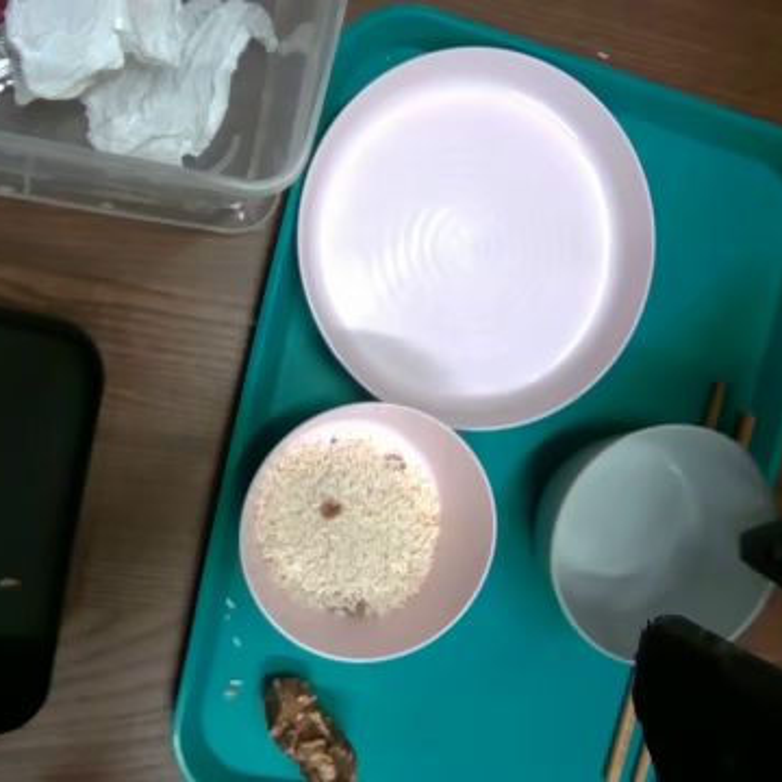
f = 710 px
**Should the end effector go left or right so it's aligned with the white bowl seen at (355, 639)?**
Right

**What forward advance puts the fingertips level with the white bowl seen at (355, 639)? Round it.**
18 cm

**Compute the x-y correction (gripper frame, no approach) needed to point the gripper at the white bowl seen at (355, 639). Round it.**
Right: 3 cm, then down: 18 cm

